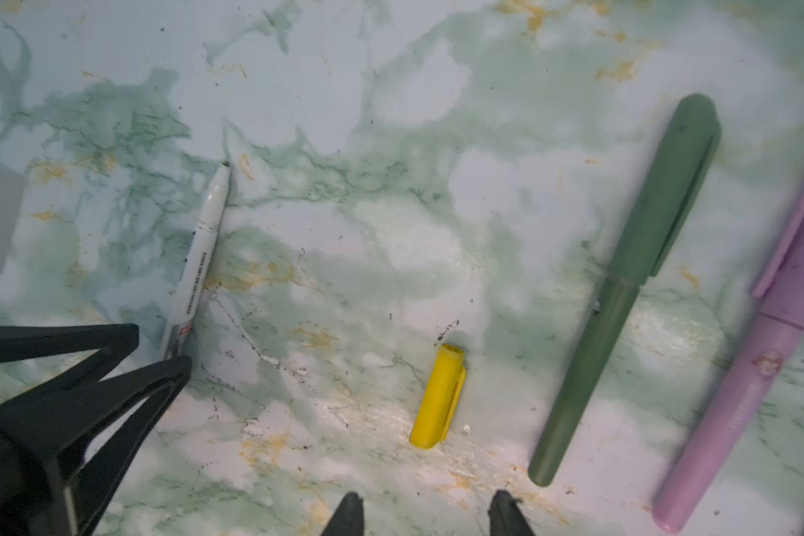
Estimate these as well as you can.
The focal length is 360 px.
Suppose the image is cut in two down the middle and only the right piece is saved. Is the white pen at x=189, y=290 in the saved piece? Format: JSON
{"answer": "no"}
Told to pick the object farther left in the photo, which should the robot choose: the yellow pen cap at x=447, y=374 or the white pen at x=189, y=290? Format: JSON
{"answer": "the white pen"}
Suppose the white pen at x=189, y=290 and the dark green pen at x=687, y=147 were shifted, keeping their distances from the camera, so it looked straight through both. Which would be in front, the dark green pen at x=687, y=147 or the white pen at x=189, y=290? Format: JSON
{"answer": "the dark green pen"}
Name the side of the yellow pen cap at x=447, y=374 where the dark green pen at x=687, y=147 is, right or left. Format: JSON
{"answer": "right"}
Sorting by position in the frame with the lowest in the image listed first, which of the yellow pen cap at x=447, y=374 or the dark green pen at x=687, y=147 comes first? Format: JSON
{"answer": "the yellow pen cap"}
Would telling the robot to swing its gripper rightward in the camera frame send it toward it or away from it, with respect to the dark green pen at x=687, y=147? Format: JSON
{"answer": "toward it"}
